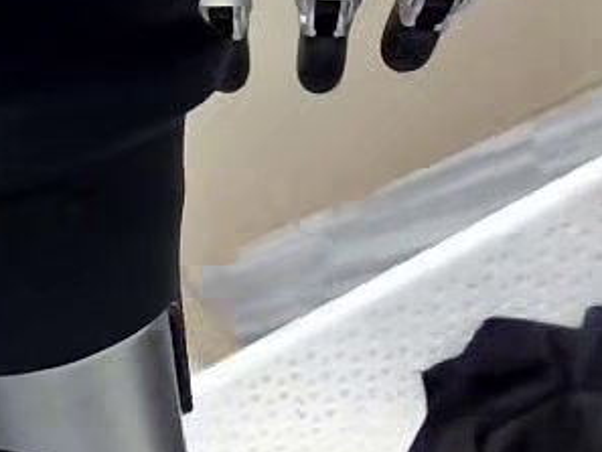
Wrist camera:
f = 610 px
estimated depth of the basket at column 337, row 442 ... 346 mm
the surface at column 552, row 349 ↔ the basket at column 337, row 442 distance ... 126 mm
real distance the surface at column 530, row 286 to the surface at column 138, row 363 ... 271 mm
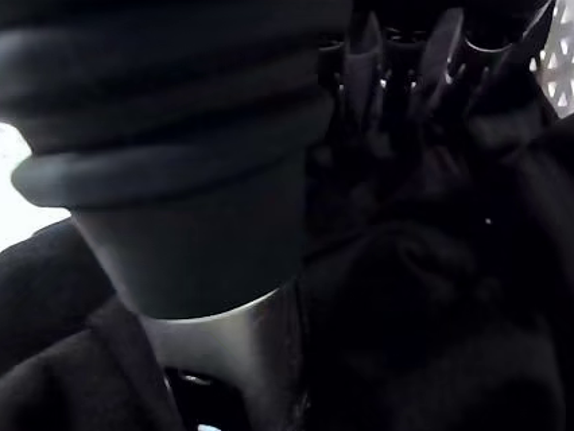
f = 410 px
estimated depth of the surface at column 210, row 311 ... 67 mm
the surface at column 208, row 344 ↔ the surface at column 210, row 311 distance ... 5 mm
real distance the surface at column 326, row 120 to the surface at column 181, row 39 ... 26 mm
